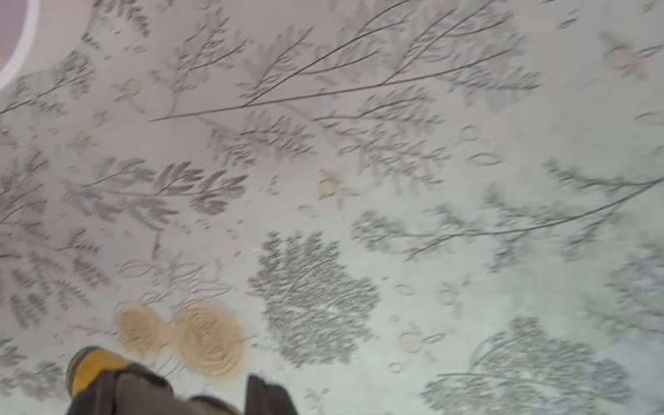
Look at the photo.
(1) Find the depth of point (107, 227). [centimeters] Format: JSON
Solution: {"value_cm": 29.6}
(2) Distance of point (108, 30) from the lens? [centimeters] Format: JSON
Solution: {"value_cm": 26.6}
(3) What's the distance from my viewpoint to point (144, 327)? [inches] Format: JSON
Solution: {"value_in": 12.1}
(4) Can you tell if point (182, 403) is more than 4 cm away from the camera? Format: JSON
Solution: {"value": true}
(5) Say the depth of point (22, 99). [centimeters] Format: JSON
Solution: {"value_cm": 28.5}
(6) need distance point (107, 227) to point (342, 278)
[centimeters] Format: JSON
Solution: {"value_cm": 12.8}
